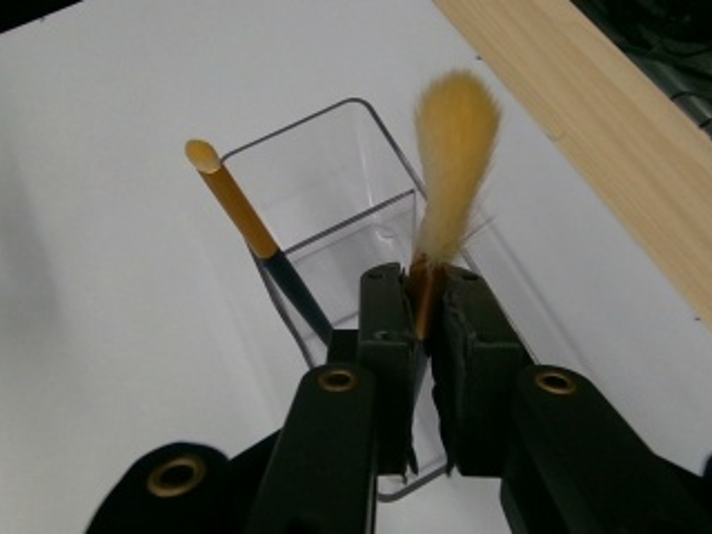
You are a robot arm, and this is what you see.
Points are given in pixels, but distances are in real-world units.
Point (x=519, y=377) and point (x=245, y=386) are 7.8 inches apart.
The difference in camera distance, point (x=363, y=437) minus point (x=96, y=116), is -10.4 inches.
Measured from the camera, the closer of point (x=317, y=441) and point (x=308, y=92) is point (x=317, y=441).
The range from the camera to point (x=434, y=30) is 12.8 inches.
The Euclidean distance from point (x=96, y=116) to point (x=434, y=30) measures 9.2 inches.
